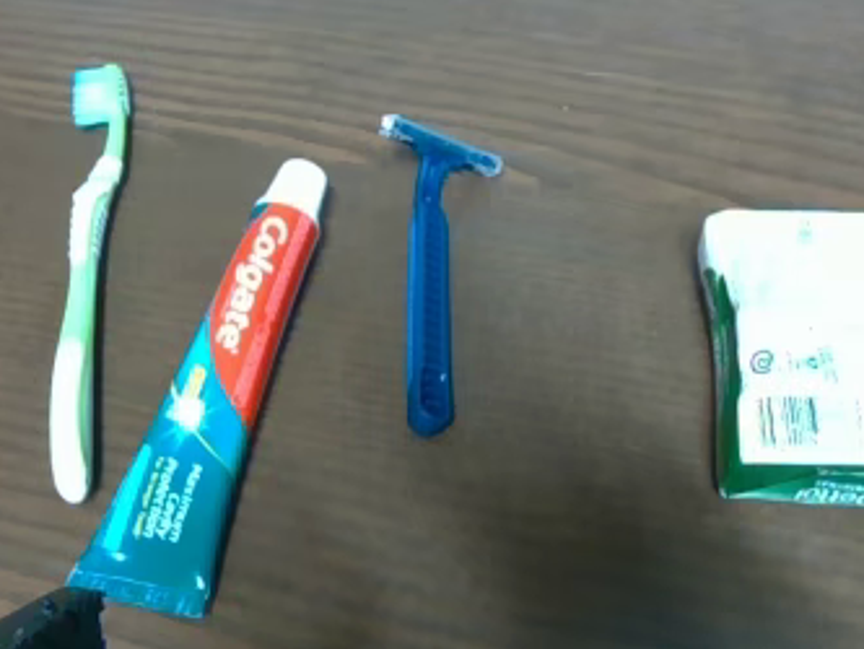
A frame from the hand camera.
Q1. Is a rightward sweep from the image centre the one that risks meeting the toothpaste tube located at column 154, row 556?
A1. no

Q2. If I slice the image with a vertical cut through the gripper, which piece, right or left, would contain the toothpaste tube?
A2. left

